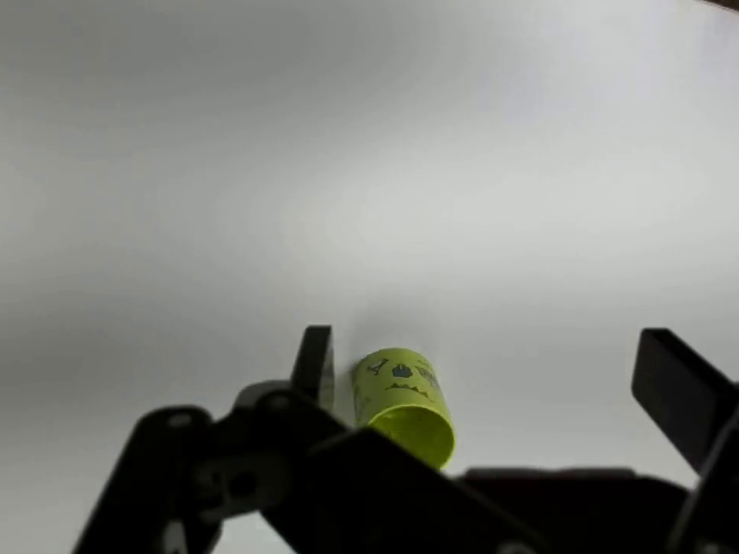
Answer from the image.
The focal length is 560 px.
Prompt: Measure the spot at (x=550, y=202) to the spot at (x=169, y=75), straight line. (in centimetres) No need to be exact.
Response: 33

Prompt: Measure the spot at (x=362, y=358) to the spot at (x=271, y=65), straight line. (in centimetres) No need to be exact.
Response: 28

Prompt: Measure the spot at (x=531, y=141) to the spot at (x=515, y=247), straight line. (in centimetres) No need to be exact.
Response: 10

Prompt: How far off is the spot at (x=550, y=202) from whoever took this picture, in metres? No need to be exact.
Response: 0.50

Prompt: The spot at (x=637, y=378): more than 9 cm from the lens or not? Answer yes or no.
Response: yes

